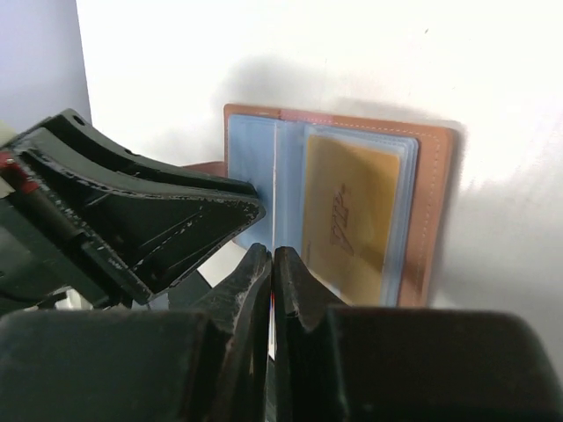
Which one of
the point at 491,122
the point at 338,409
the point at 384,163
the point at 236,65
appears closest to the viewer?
the point at 338,409

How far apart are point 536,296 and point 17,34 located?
2.343 feet

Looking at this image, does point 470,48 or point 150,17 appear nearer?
point 470,48

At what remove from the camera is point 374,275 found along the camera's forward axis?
156 mm

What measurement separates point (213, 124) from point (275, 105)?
0.077 metres

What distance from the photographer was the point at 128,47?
1.211 ft

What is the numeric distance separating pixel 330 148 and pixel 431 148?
0.155ft

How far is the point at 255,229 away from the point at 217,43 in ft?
0.418

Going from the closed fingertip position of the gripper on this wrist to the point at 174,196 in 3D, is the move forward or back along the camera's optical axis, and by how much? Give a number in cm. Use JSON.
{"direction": "forward", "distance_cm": 2.7}

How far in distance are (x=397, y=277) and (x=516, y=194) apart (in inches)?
2.24

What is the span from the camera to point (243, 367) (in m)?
0.052

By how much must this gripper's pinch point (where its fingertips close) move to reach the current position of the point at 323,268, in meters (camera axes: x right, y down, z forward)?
(0.026, 0.013, 0.032)

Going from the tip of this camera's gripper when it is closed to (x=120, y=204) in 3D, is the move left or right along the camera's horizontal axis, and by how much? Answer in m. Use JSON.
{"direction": "left", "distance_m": 0.075}

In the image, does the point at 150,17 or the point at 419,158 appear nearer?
the point at 419,158

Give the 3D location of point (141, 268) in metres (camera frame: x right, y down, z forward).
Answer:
(-0.072, 0.031, 0.179)

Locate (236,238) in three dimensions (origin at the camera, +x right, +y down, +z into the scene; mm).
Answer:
(-32, 23, 258)

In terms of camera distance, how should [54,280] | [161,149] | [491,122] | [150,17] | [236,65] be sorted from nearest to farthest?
[491,122]
[54,280]
[236,65]
[150,17]
[161,149]

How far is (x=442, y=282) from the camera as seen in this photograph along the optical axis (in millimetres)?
139

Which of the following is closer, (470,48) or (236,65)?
(470,48)

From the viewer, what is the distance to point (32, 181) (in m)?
0.146

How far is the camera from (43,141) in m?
0.148

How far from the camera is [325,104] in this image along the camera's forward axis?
168 mm

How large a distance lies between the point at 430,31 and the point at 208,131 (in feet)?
0.590

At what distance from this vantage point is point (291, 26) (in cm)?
17.5

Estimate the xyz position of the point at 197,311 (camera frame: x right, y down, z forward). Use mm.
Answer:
(-8, 10, 33)

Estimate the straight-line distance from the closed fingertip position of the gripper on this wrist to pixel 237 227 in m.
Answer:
0.054

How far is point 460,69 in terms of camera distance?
0.117 m
